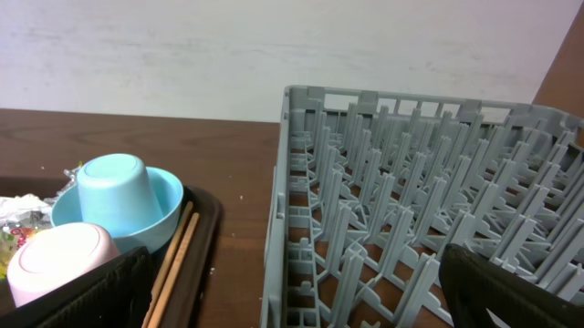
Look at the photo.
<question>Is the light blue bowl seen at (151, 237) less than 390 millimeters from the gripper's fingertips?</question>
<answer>yes</answer>
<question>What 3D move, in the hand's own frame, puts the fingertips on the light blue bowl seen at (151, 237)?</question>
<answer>left by 128 millimeters; down by 104 millimeters; forward by 146 millimeters</answer>
